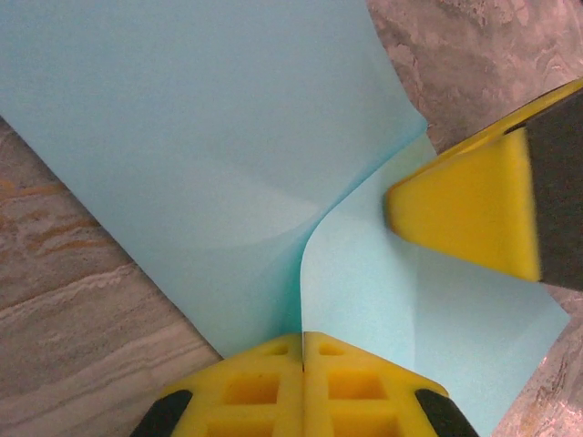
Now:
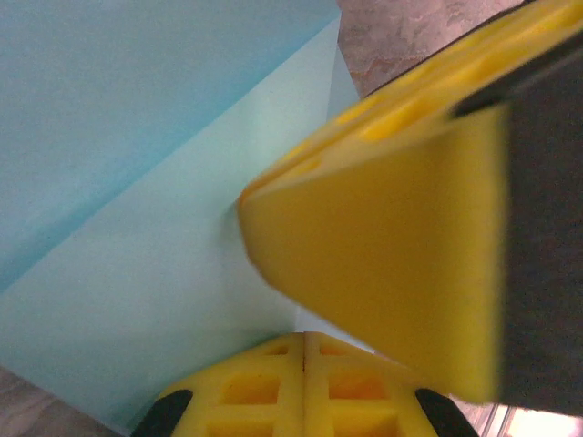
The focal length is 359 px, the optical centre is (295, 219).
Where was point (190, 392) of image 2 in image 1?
on the gripper
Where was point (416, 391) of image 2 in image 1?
on the gripper
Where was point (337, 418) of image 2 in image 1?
on the gripper
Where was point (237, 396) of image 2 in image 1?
on the gripper
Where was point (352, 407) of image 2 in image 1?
on the gripper
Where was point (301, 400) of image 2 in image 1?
on the gripper
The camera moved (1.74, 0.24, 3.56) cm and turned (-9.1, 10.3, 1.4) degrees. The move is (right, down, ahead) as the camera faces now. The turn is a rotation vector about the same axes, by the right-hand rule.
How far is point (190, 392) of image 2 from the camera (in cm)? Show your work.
Same point in image 1: it moves with the camera, so can't triangulate
Depth by eye ≈ 6.3 cm
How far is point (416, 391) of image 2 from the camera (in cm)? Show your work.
Same point in image 1: it moves with the camera, so can't triangulate
Depth by eye ≈ 6.2 cm
